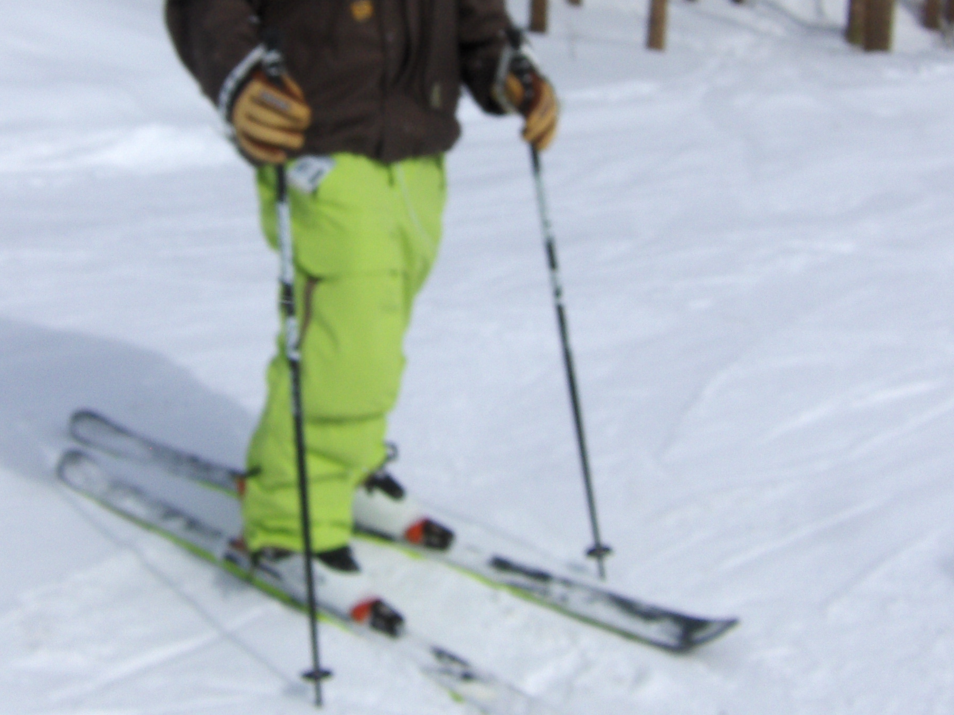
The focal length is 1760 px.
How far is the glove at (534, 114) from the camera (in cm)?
305.0
